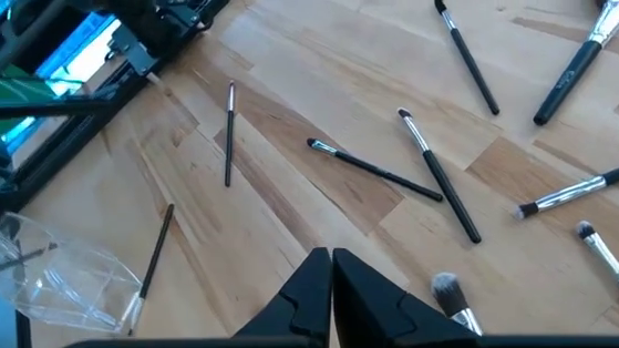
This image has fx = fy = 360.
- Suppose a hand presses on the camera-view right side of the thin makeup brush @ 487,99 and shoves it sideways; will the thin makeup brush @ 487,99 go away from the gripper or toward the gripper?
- Toward the gripper.
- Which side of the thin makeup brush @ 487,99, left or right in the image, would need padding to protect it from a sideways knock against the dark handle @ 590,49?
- Right.
